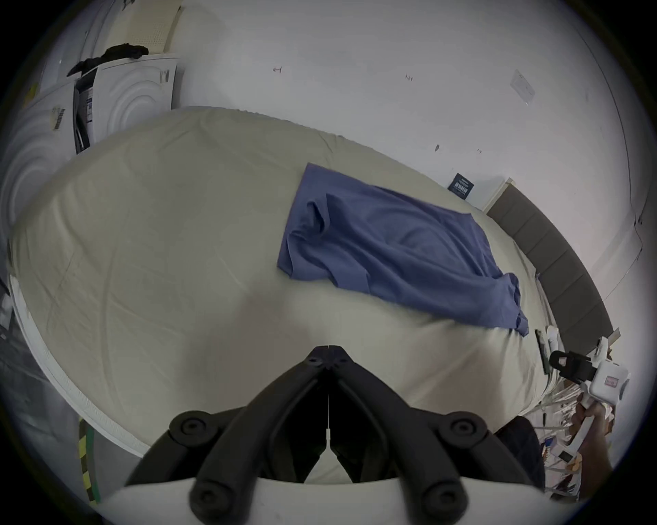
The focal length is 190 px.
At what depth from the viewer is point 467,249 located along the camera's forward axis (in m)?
0.431

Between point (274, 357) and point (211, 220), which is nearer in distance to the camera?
point (274, 357)

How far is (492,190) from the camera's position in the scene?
3.303 feet

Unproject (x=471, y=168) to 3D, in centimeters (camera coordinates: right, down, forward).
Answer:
(92.2, -61.6, 94.0)

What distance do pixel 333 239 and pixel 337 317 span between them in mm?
107

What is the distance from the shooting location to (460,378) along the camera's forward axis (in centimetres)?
19.7

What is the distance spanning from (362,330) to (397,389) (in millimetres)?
77

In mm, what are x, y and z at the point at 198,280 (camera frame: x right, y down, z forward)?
(-133, 18, 170)

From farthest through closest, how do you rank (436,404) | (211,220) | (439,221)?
(439,221)
(211,220)
(436,404)

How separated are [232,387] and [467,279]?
40.0 centimetres

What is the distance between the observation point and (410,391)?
17.1cm

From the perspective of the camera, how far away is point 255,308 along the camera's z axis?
0.176 m

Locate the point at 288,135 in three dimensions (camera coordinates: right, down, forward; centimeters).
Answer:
(-13.5, -43.9, 56.4)

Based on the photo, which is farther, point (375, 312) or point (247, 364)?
point (375, 312)

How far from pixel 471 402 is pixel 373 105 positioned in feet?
3.863

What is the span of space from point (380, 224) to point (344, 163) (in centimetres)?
28.6

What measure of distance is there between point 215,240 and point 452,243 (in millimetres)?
489

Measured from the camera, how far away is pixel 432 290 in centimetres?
27.3

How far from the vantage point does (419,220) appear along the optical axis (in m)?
0.422

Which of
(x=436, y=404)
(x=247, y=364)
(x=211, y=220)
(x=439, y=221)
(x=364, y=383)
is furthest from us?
(x=439, y=221)

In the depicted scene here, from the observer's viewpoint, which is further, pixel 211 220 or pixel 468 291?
pixel 468 291

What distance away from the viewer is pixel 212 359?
132 millimetres

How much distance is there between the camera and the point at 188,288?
16.0 cm
